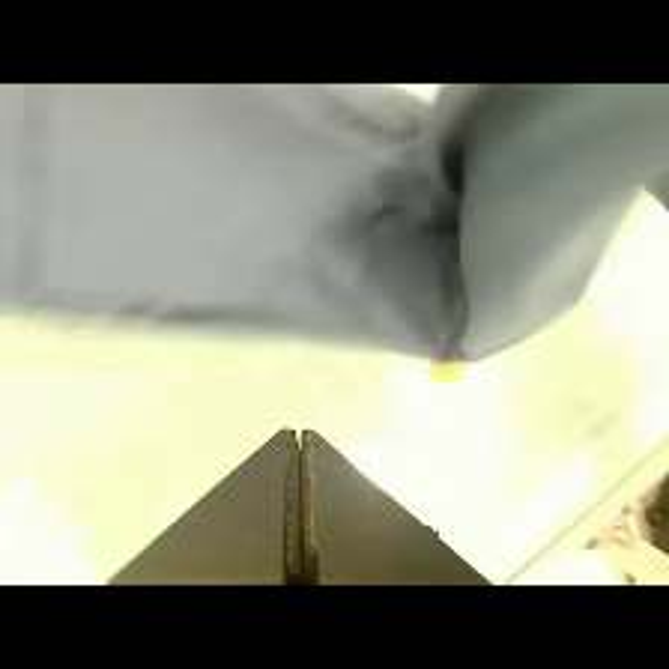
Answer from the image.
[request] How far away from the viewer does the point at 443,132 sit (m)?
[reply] ~0.445 m.
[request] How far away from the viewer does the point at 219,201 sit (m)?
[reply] ~0.358 m.
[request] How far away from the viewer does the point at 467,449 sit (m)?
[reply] ~0.486 m.
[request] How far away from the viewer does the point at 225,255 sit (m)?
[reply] ~0.363 m.
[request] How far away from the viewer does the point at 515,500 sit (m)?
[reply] ~0.522 m.
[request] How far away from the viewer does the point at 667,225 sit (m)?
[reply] ~0.615 m.
